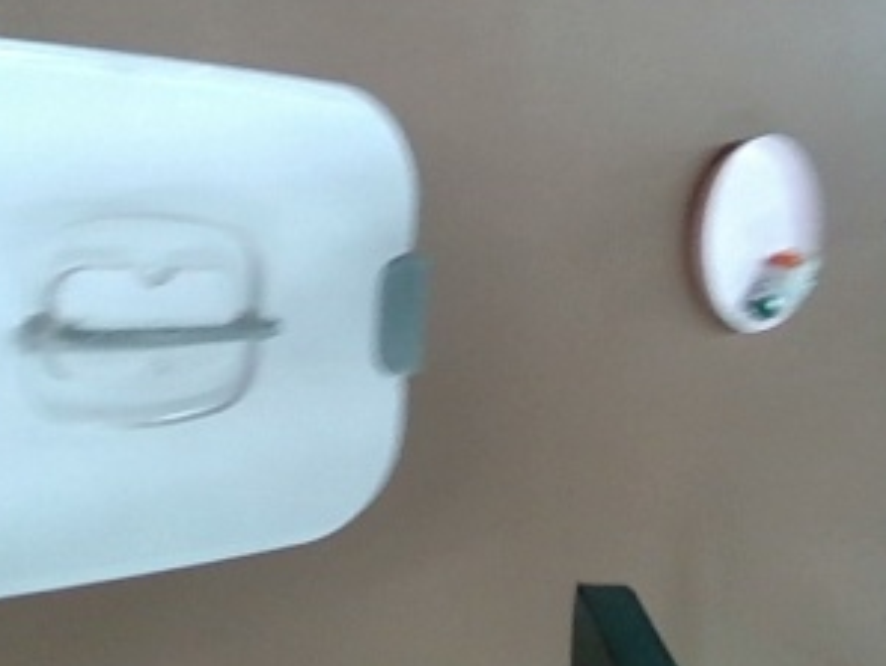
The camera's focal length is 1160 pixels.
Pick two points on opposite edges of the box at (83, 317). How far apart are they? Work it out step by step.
Real span ≈ 23.7 cm
Endpoints: (83, 49), (83, 584)
Span in the image = 584 - 49 = 535 px
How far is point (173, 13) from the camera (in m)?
0.70
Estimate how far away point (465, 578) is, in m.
0.88
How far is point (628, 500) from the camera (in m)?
1.00
